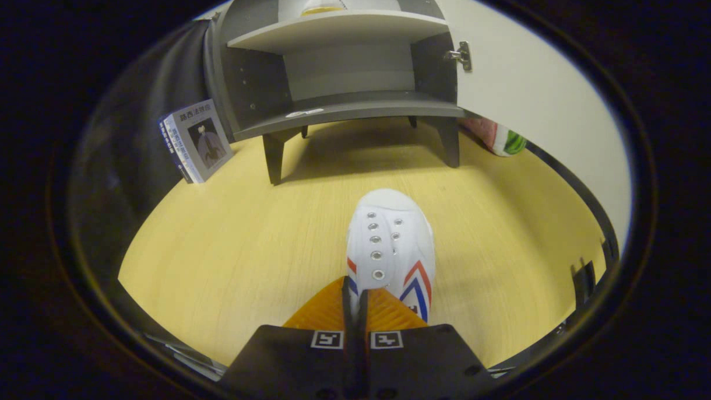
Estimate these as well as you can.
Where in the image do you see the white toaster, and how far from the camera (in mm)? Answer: not in this picture
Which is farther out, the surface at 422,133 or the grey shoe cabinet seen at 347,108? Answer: the surface at 422,133
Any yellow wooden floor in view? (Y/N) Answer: Y
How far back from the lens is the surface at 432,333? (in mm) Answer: 59 millimetres
